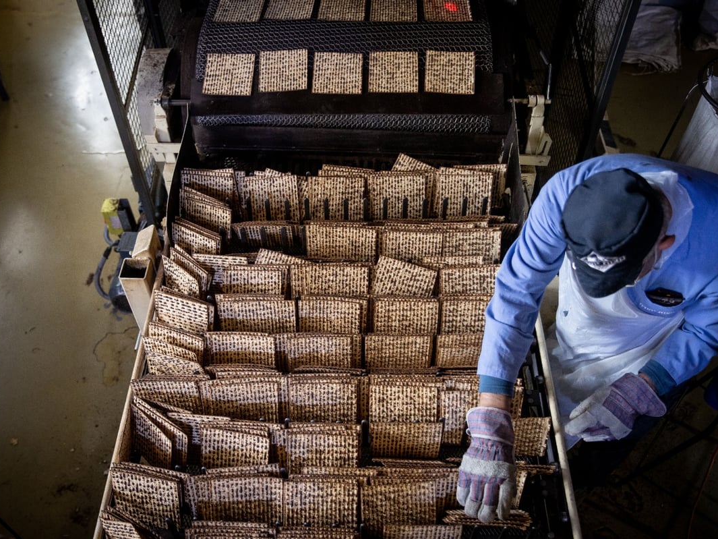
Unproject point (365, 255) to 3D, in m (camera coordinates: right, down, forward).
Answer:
(0.03, -0.07, 2.99)

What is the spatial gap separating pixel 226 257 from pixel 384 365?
864 millimetres

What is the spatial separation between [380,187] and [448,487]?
1.50 meters

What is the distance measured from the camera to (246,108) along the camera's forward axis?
3.37m

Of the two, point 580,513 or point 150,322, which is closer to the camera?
point 150,322

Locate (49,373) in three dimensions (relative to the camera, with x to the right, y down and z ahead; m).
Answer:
(-2.00, 0.67, 4.05)

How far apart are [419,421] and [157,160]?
2190mm

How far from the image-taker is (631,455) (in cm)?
370

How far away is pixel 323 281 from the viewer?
9.24 feet

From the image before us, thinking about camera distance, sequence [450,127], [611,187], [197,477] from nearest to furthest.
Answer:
[611,187] < [197,477] < [450,127]

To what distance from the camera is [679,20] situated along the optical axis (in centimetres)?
606

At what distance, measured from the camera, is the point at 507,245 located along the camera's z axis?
3072 millimetres

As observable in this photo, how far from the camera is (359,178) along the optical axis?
10.3 ft

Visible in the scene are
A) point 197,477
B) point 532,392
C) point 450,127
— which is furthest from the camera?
point 450,127

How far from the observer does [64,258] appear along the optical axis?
15.4 ft

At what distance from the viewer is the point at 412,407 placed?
246 cm

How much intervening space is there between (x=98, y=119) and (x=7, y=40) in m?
1.79

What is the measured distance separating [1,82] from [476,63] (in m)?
4.63

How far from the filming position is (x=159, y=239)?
3.27 m

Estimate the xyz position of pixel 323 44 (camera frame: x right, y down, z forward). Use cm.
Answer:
(-19, -121, 343)

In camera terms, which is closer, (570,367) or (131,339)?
(570,367)

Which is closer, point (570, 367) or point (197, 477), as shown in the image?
point (197, 477)

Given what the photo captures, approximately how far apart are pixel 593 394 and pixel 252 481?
4.48ft
